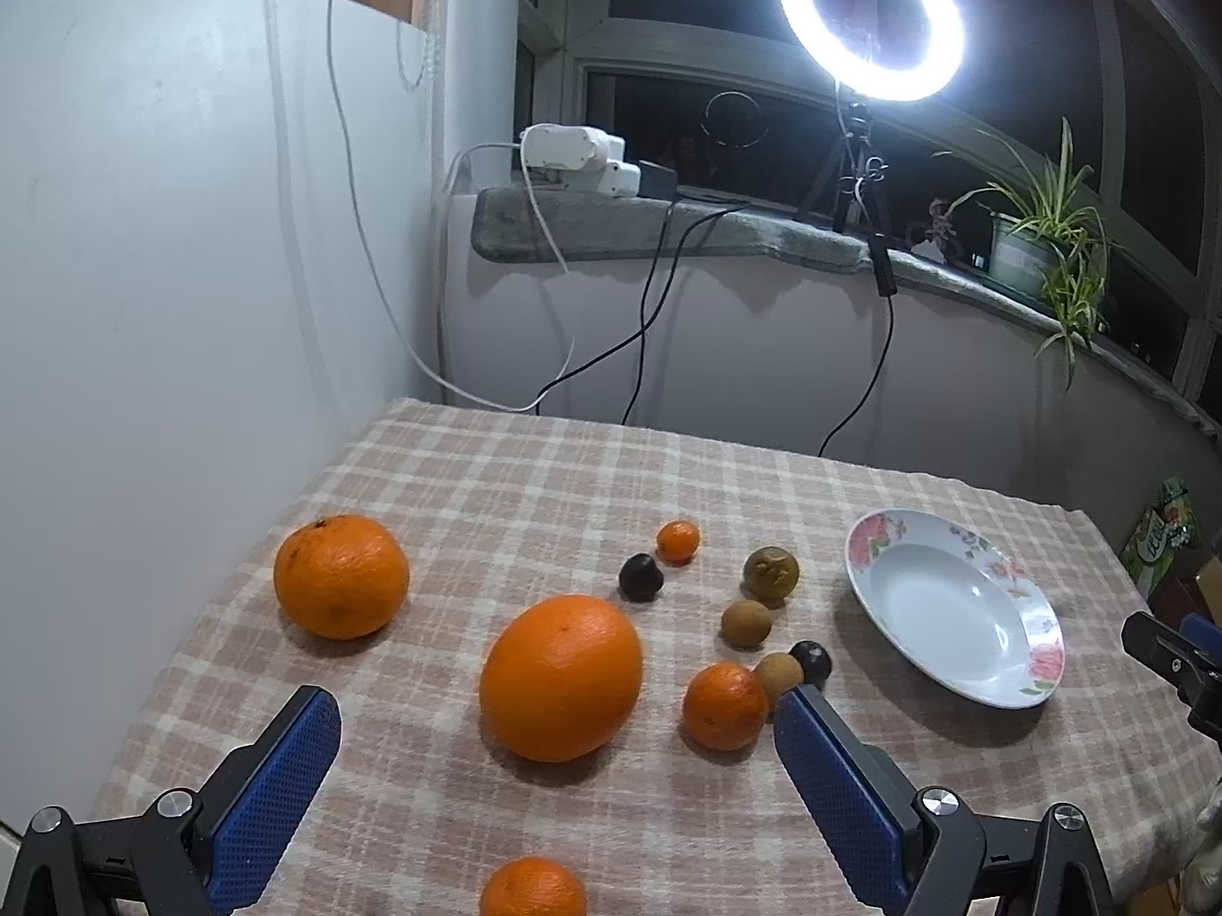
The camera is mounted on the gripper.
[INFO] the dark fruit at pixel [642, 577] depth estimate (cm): 29.4
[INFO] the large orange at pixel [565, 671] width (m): 0.061
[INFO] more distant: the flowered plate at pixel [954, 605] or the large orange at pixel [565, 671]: flowered plate
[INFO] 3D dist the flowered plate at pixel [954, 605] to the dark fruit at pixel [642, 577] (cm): 22.8
